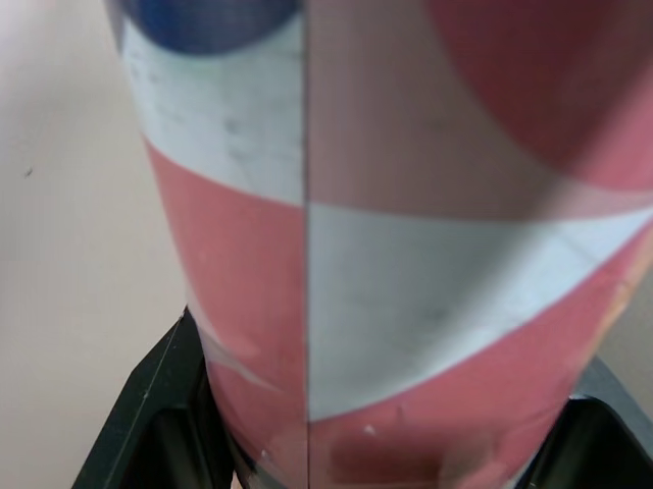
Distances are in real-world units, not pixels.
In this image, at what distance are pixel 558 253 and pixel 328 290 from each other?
3.0cm

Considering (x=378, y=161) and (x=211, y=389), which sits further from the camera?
(x=211, y=389)

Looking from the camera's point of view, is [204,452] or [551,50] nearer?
[551,50]

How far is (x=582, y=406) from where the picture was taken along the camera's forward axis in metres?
0.062

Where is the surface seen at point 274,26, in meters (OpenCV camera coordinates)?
(-0.006, -0.023, 0.042)

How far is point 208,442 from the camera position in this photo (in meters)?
0.064

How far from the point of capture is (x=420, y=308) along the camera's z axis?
0.052 meters

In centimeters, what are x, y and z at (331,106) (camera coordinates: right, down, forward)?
(0.0, -1.5, 4.4)

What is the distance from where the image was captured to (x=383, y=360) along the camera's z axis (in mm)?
55

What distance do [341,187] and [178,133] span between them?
24 millimetres

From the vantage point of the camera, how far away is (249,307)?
0.057 metres

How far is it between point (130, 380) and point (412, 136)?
5.6 cm

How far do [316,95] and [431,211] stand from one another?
0.060ft

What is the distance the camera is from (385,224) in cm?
4.7

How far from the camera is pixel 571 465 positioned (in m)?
0.064

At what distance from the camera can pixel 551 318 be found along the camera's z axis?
0.183 ft

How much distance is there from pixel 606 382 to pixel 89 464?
7.9 centimetres

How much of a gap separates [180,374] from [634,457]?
68 mm

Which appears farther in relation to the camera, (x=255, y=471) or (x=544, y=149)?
(x=255, y=471)

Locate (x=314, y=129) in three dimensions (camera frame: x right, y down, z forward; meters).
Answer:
(-0.002, -0.013, 0.045)

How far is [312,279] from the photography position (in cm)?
5.2
